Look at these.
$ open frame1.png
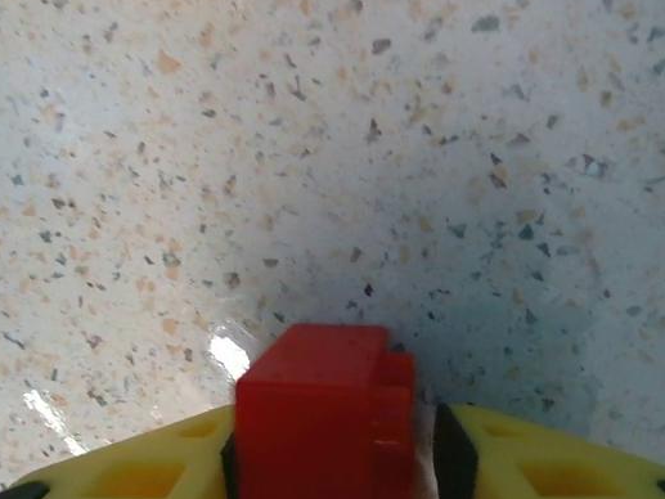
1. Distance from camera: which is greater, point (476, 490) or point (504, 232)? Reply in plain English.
Point (504, 232), I'd say.
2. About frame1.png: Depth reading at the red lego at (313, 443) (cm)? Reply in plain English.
7.2 cm, roughly.
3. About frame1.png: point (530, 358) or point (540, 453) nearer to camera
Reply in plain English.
Point (540, 453) is nearer.
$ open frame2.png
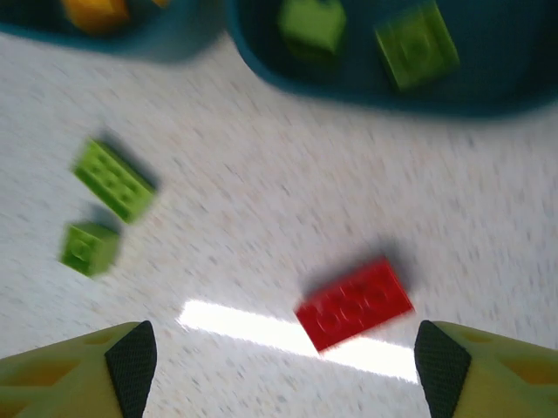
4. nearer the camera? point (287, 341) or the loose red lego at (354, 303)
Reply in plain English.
The loose red lego at (354, 303) is the nearer one.
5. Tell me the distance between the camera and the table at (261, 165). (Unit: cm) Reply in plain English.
Depth: 22.9 cm.
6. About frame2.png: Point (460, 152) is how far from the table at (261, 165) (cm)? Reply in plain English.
My estimate is 12.2 cm.
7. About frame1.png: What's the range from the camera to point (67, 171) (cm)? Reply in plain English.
Around 10.9 cm.
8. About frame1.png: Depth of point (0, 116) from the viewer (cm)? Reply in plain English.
Roughly 11.1 cm.
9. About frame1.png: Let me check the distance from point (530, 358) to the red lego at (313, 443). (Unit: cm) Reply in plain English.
4.4 cm or so.
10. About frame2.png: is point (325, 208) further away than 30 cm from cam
No.
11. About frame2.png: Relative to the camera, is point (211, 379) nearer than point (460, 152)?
No.
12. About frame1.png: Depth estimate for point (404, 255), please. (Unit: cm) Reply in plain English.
Around 9.5 cm.
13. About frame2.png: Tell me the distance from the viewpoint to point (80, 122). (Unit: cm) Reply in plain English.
Around 26.2 cm.
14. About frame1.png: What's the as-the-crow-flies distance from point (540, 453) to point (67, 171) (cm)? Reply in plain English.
Close to 10.5 cm.
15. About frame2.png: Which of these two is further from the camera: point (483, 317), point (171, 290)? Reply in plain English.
Probably point (171, 290).
